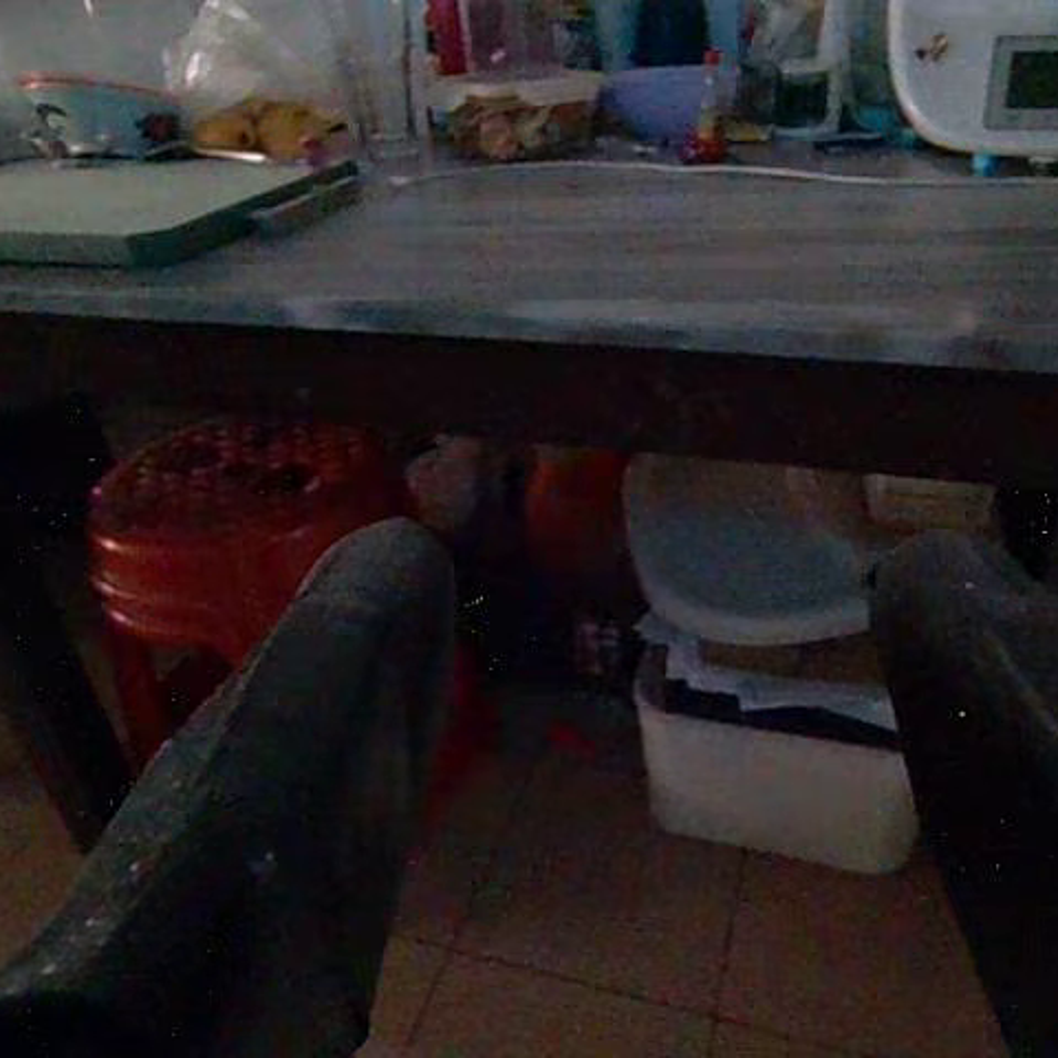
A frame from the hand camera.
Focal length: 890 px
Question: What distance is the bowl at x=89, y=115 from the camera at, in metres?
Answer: 0.776 metres.

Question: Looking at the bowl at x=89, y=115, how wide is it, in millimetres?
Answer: 61 millimetres.

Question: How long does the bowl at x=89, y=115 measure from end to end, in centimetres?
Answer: 12.5 centimetres.

